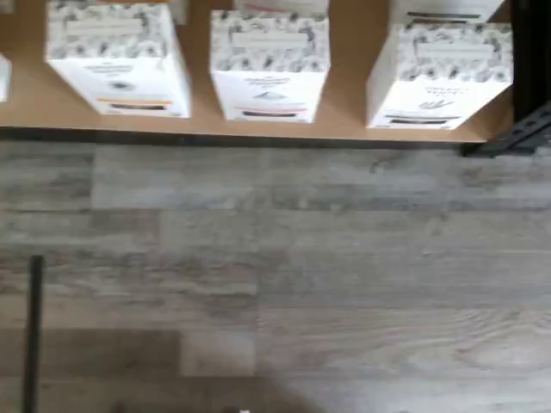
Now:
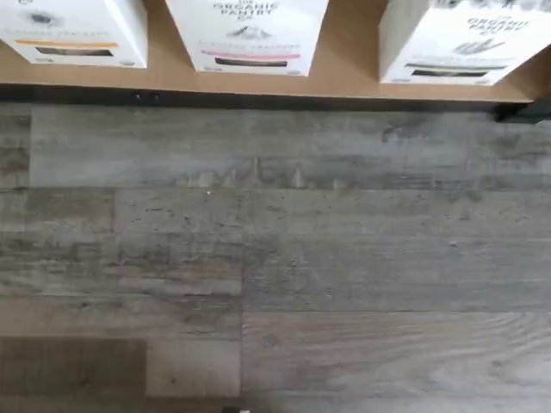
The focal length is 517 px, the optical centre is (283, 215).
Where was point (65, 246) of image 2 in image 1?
[119, 256]
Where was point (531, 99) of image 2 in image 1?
[484, 139]
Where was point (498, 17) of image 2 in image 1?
[445, 86]
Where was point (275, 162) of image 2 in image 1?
[284, 189]
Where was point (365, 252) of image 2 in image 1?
[356, 261]
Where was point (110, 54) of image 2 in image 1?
[163, 108]
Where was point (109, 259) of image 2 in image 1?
[153, 266]
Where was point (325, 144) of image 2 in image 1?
[325, 175]
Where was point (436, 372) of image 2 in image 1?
[412, 357]
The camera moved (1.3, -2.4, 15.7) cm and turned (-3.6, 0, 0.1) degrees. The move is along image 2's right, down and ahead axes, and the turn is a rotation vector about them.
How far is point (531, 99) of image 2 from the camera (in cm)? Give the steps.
Same point in image 1: (484, 139)
Lens distortion: small
Without the rotation = (484, 139) rotated by (3.6, 0, -0.1) degrees = (486, 105)
Parallax in x = 486 - 531 = -45 px
Pixels from centre = 486 - 283 = 203 px
Depth = (focal length · move right - pixels from centre · move ahead) / parallax = (517 · 1.3 - 203 · 15.7) / (-45) = (672.1 - 3187.1) / (-45) = -2515 / (-45) = 55.9 cm
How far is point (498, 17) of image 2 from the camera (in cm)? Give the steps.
Same point in image 1: (445, 86)
Lens distortion: small
Without the rotation = (445, 86) rotated by (3.6, 0, -0.1) degrees = (448, 51)
Parallax in x = 448 - 498 = -50 px
Pixels from centre = 448 - 283 = 165 px
Depth = (focal length · move right - pixels from centre · move ahead) / parallax = (517 · 1.3 - 165 · 15.7) / (-50) = (672.1 - 2590.5) / (-50) = -1918.4 / (-50) = 38.4 cm
